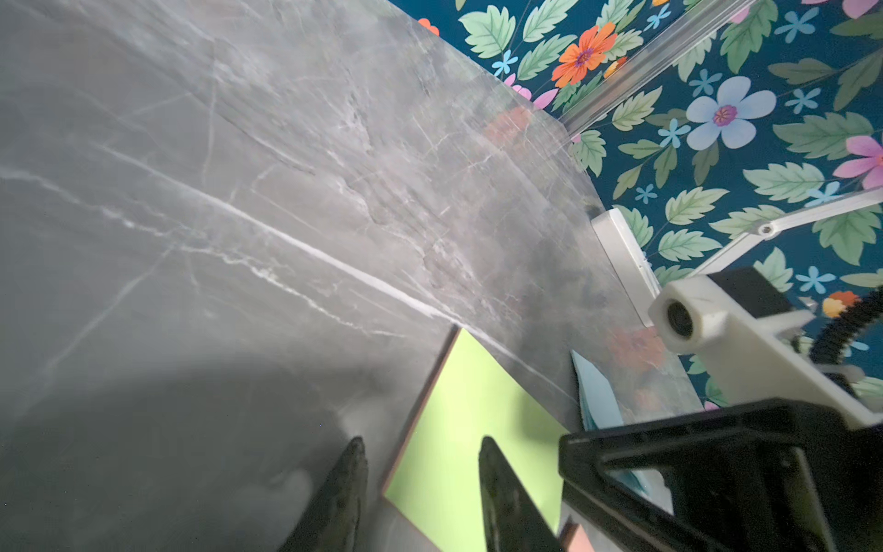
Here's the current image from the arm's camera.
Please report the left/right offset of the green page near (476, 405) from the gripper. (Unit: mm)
Right: 22 mm

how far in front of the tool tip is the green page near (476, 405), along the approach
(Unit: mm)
35 mm

